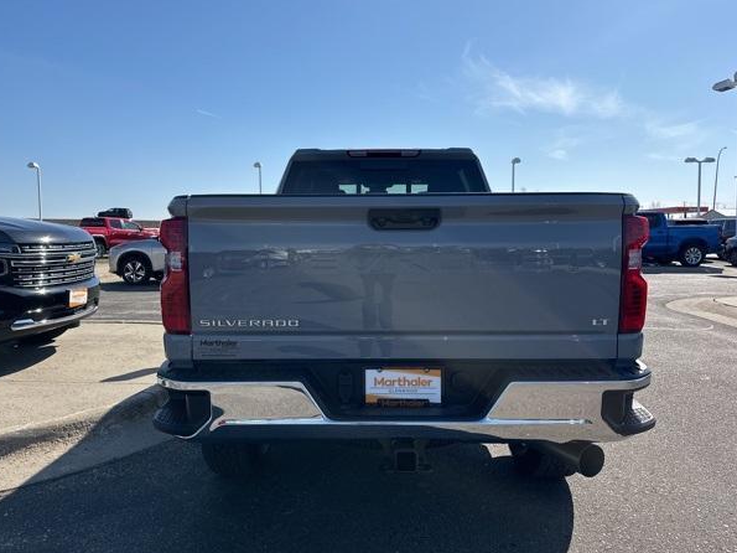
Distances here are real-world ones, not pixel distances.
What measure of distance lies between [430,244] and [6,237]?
4306 mm

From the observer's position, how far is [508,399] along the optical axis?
241 cm

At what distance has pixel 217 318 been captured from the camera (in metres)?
2.46

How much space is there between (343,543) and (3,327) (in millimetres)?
3854

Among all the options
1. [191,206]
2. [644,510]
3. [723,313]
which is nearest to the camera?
[191,206]

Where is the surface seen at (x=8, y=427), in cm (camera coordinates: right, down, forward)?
(-257, 107, 371)

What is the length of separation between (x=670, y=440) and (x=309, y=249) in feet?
10.9

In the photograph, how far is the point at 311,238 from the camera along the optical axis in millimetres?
2439

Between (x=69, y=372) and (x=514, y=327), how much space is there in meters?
4.54

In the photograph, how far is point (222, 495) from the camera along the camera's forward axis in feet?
10.4

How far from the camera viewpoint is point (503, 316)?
8.10ft

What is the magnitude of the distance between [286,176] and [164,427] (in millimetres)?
2190

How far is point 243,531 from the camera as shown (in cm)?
278

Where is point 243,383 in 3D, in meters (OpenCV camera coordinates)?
(-0.57, 0.48, 2.37)

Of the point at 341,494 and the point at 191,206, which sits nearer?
the point at 191,206

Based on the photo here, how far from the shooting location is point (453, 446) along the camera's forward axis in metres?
3.91

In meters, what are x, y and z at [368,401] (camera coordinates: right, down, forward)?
(0.00, 0.60, 2.52)

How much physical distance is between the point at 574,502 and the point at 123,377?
13.3ft

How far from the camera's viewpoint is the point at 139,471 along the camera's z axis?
3.48 metres

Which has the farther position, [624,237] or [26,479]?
[26,479]

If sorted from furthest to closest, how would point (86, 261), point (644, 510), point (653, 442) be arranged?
point (86, 261)
point (653, 442)
point (644, 510)

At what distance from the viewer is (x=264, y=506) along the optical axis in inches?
119

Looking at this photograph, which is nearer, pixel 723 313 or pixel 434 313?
pixel 434 313
